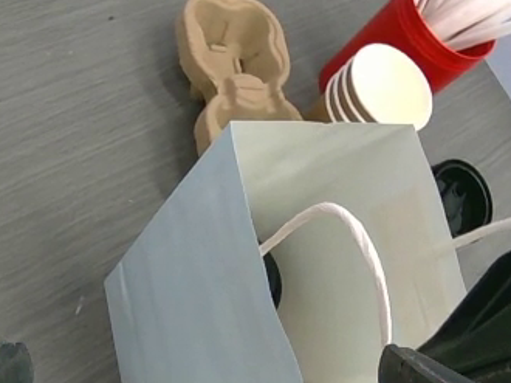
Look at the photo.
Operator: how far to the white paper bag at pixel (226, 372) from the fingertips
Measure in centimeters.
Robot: 16.9
